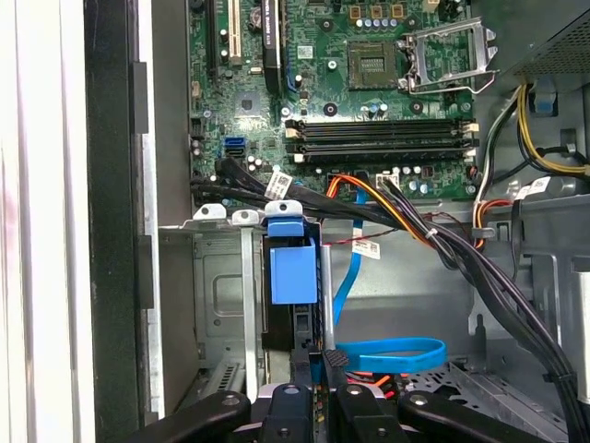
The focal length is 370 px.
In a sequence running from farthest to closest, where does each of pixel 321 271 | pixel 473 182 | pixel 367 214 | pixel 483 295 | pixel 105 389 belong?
pixel 473 182 → pixel 367 214 → pixel 483 295 → pixel 321 271 → pixel 105 389

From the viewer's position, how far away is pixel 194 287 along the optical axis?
321 mm

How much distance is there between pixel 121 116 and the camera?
0.507 feet

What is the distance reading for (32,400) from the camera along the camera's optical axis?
1.056 ft

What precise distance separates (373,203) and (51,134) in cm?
29.5

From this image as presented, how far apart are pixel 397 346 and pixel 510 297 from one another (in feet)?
0.275

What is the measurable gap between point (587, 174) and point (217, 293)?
306 mm

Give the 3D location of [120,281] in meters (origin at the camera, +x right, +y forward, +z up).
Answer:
(-0.073, 0.153, -0.023)

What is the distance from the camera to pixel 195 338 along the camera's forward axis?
309 mm

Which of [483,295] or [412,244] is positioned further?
[412,244]

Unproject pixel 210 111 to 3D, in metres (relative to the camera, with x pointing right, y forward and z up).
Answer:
(-0.071, 0.314, 0.100)

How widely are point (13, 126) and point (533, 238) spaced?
1.447ft

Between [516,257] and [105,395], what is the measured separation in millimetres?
256

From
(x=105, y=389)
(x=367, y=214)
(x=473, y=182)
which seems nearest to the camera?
(x=105, y=389)

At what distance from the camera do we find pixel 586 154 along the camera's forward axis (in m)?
0.329

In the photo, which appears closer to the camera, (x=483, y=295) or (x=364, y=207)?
(x=483, y=295)

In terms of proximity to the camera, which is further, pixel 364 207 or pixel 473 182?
pixel 473 182

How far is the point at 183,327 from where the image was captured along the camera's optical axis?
27.4 cm

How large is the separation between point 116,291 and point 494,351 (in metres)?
0.299

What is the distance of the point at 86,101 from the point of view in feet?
0.505

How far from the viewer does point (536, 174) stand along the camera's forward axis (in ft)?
1.062

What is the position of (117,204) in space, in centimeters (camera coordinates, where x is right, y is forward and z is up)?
(-7.4, 15.3, 0.9)

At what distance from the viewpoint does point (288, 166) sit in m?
0.313
